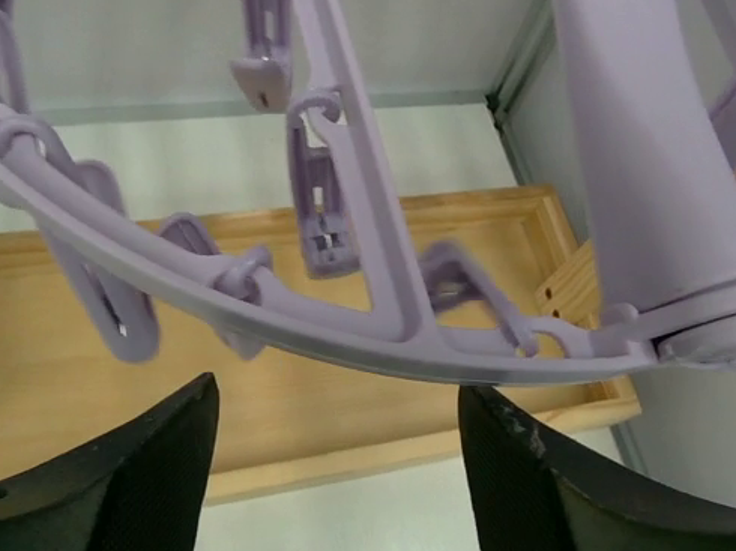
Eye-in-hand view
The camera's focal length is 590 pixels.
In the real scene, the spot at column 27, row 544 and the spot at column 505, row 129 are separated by seventy-two centimetres, point to point.
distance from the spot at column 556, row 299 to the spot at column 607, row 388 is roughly nine centimetres
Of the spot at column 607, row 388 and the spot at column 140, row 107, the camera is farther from the spot at column 140, row 107.
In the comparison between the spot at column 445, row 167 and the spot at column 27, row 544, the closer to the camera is the spot at column 27, row 544.
